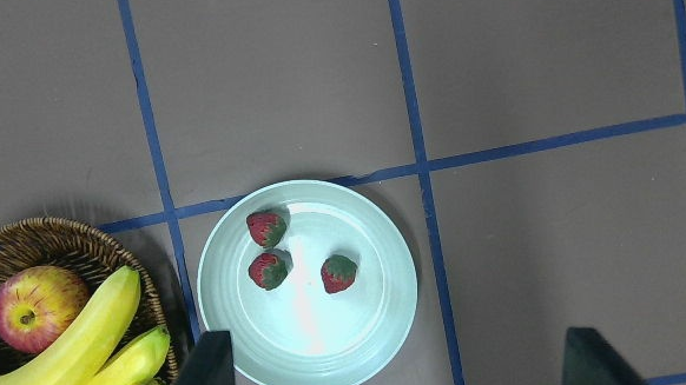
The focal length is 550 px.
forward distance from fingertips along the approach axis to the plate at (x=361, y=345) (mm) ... 325
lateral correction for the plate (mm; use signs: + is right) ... -16
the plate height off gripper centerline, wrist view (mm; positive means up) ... -160
